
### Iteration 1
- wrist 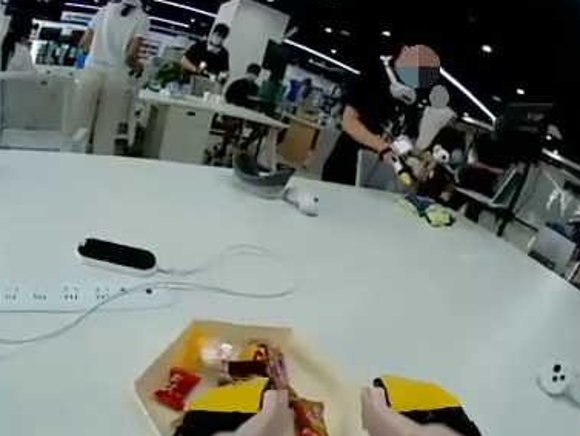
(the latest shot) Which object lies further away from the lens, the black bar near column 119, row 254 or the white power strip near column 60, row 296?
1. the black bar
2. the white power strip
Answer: 1

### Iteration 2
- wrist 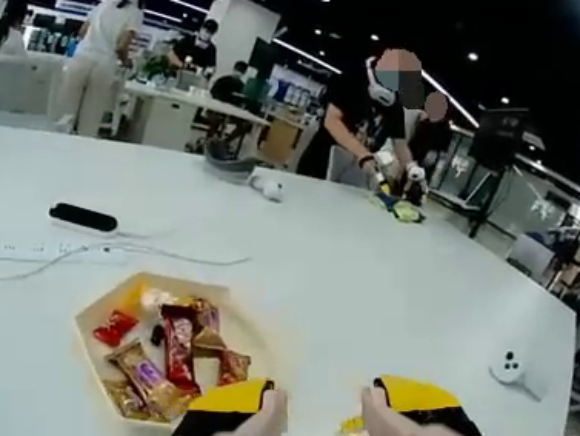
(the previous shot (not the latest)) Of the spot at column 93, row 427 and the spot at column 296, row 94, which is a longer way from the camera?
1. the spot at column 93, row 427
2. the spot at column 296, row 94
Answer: 2
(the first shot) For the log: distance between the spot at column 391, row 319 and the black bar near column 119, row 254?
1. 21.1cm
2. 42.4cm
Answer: 2

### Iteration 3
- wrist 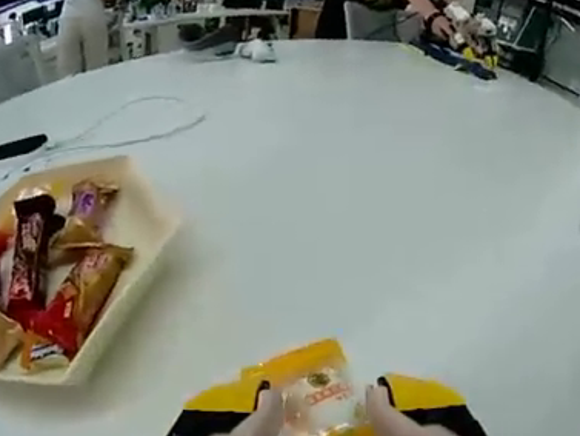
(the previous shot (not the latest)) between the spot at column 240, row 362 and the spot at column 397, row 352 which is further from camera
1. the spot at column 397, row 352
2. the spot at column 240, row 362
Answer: 1

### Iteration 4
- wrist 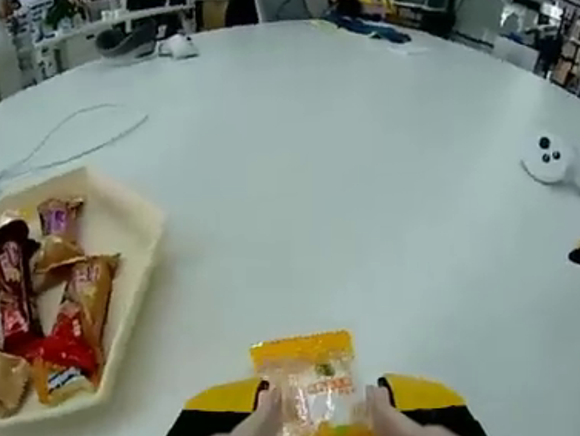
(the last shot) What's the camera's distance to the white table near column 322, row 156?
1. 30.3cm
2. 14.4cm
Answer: 1
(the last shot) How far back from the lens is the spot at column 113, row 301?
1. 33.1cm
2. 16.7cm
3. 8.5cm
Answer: 2

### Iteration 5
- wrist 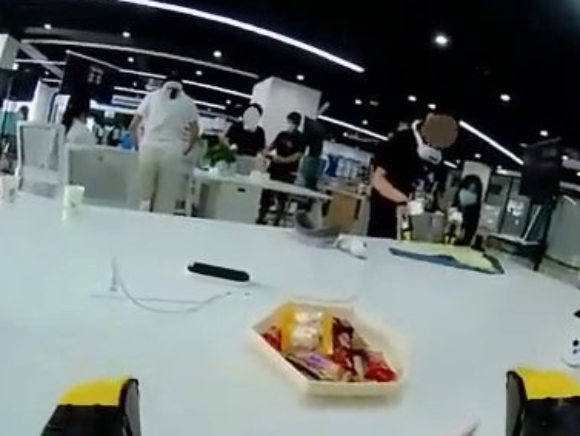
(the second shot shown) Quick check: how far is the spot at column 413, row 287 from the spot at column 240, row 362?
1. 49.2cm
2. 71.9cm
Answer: 1
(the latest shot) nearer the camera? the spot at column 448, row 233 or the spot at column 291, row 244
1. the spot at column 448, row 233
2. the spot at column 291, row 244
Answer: 2
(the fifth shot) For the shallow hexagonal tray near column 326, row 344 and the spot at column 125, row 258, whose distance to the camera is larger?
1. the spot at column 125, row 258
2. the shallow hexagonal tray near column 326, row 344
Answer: 1
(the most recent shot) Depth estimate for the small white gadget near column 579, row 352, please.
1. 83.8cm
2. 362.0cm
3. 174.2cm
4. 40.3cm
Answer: 4
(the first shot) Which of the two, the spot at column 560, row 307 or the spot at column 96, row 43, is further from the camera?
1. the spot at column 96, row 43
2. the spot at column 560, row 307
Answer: 1
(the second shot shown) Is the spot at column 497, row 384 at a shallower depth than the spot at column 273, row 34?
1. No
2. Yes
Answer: 2
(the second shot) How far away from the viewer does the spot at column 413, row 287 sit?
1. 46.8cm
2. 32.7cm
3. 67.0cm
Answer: 3
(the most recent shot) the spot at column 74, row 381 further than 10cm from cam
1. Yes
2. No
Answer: 1
